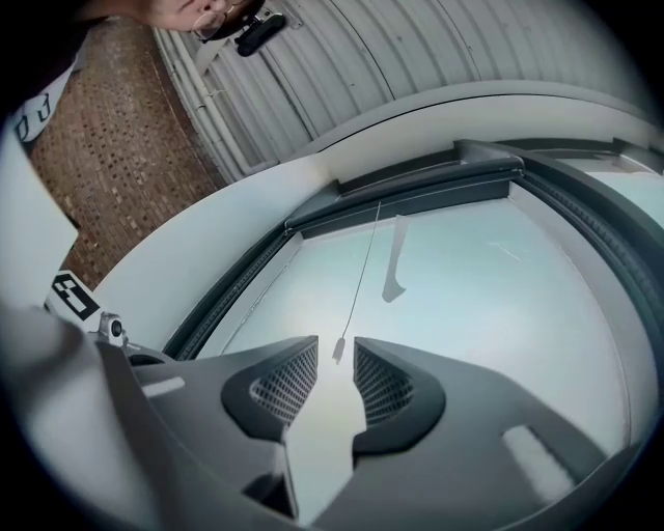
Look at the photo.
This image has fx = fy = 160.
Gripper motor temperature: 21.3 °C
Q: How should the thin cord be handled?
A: Hold it gently and move slowly so it doesn't snag or swing.
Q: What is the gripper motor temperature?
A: 21.3 °C
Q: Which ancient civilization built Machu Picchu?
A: The Inca
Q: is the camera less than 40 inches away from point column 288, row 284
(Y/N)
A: Y
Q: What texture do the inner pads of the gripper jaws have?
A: A grid-like, mesh texture
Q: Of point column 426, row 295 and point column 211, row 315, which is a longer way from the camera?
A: point column 211, row 315
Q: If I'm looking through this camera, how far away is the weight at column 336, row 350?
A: 8.8 inches
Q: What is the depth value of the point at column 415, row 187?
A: 14.3 inches
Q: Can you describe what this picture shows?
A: A fisheye view shows a gripper's two open jaws in front of a pale, dark-edged panel with a thin line and a small piece at its end, with a person partly visible at the top.
